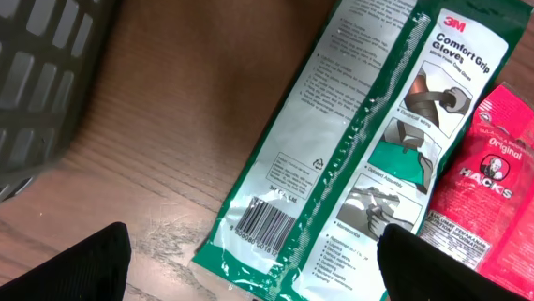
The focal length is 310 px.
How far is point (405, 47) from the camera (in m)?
0.222
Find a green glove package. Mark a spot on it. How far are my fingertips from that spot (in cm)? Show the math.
Where the fingertips would meet: at (246, 243), depth ≈ 9.5 cm
Green glove package: at (420, 37), depth ≈ 22.2 cm
Ahead = object depth - fingertip depth = 22.2 - 9.5 = 12.7 cm
Right of the fingertips ≈ 12.6 cm
Down from the fingertips ≈ -10.6 cm
Distance = sqrt(ahead^2 + right^2 + down^2) = sqrt(12.7^2 + 12.6^2 + (-10.6)^2) = 20.8 cm
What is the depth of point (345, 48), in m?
0.226
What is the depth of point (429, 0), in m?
0.226
